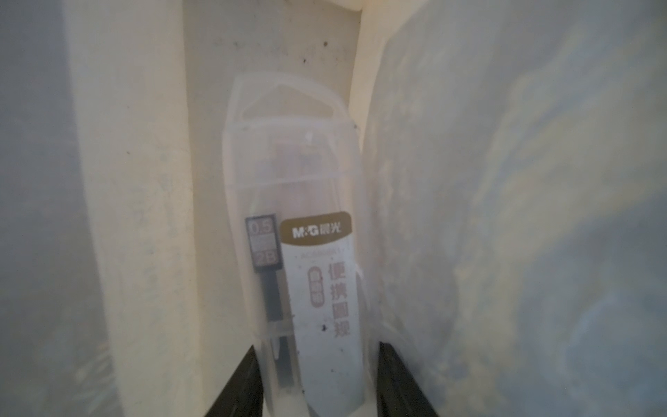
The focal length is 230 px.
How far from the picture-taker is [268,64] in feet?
0.324

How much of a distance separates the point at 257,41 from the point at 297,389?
0.119 meters

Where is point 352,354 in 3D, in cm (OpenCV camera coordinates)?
(0.6, 4.2, 7.0)

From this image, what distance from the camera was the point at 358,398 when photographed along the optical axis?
0.233 feet

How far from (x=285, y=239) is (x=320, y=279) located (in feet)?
0.049

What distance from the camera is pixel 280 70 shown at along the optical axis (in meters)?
0.100

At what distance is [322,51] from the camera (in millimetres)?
101

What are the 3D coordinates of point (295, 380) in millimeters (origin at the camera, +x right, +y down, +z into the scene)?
(-12, 48, 68)

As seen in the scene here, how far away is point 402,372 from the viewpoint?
0.068m

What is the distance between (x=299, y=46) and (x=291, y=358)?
4.28 inches

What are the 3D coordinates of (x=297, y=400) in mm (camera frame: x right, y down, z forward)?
(-11, 54, 68)

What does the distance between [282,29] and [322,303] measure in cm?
9.9

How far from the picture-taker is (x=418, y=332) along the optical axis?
7.8cm

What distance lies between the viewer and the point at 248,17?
94 mm

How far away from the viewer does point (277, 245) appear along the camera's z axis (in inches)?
2.61

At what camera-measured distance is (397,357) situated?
74mm
